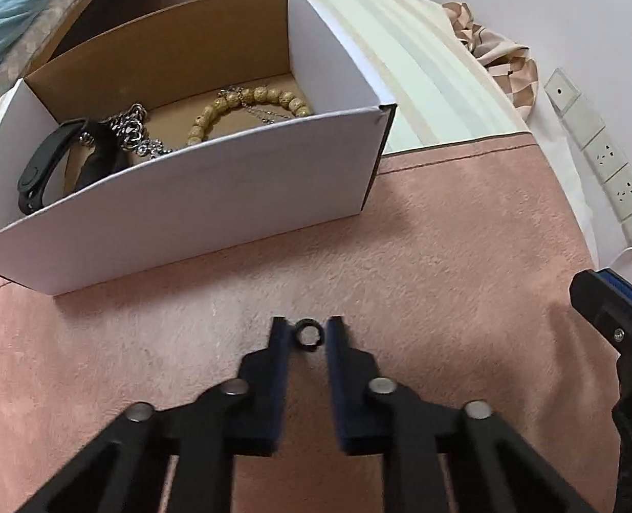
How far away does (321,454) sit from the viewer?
113 mm

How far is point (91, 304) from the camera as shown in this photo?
0.428 feet

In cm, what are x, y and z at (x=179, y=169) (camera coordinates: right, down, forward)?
(-3.9, -2.5, 8.2)

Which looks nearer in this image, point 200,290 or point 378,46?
point 200,290

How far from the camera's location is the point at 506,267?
0.469ft

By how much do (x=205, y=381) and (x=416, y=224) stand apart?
12.3 centimetres

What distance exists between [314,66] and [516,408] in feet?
0.652

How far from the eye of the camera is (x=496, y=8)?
0.517m

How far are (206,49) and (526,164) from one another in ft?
0.707

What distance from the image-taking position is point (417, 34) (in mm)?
216

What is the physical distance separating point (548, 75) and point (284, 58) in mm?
697

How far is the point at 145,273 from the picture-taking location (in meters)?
0.137

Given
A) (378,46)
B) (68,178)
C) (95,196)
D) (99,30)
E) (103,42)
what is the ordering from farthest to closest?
1. (99,30)
2. (378,46)
3. (68,178)
4. (103,42)
5. (95,196)

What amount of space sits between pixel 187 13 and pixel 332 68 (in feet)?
0.304

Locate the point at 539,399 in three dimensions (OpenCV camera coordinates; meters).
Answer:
(0.115, 0.075, 0.119)

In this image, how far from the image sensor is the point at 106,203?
3.24 inches

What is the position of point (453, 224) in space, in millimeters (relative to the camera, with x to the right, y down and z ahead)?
(71, -16, 150)

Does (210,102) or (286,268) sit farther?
(210,102)

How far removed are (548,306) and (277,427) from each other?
5.99 inches

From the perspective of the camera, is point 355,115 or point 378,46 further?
point 378,46

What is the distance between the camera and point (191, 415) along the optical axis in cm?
6.6

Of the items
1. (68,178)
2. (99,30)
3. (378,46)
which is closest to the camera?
(68,178)

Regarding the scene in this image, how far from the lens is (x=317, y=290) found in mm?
137
